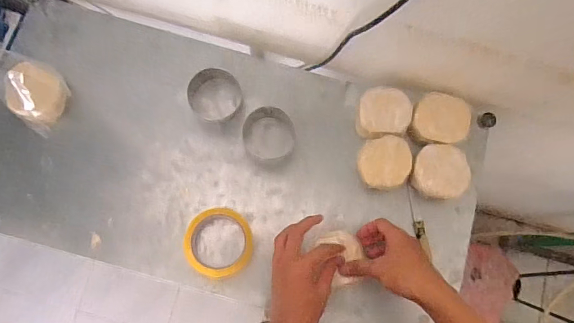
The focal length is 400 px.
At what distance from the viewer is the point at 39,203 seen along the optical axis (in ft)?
1.960

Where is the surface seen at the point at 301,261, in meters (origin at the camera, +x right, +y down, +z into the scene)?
(0.019, 0.128, 0.502)

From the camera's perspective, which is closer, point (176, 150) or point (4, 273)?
point (176, 150)

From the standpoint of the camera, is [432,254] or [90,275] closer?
[432,254]

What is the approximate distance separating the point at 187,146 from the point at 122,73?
157mm

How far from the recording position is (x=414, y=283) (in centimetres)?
45.5

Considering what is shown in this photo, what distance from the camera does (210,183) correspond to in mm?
627

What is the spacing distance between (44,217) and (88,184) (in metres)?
0.078

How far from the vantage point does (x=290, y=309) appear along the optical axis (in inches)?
18.96

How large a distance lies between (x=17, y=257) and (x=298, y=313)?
50.46 inches

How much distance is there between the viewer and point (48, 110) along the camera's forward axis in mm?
596

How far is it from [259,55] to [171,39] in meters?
0.147

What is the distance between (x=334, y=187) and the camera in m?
0.630

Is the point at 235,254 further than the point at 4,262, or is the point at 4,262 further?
the point at 4,262

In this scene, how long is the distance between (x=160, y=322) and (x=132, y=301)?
117 mm

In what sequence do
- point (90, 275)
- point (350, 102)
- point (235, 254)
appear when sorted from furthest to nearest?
point (90, 275) → point (350, 102) → point (235, 254)

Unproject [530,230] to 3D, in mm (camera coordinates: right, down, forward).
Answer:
(699, 199, 1130)

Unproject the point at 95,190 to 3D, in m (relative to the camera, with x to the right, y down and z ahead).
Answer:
(-0.295, 0.045, 0.610)

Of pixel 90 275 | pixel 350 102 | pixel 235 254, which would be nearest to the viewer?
pixel 235 254

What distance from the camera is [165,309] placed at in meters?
1.274

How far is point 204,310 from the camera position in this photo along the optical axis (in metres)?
1.322

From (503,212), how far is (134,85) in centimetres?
103.4

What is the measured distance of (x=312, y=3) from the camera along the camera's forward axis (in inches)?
20.40
